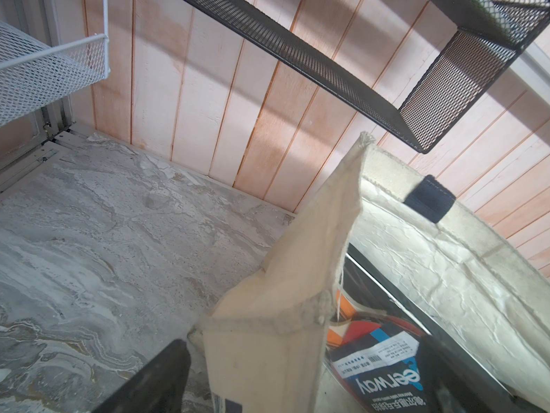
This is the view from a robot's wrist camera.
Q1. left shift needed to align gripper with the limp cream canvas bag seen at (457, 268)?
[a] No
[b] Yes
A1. a

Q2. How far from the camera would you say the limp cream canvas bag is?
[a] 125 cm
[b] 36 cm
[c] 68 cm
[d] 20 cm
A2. d

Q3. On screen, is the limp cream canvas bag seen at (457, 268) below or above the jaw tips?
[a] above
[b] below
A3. a

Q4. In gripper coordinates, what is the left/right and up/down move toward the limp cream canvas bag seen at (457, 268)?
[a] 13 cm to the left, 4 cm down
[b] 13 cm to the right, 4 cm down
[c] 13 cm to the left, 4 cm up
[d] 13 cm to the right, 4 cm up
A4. b

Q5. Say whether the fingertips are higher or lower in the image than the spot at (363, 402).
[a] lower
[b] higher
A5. b

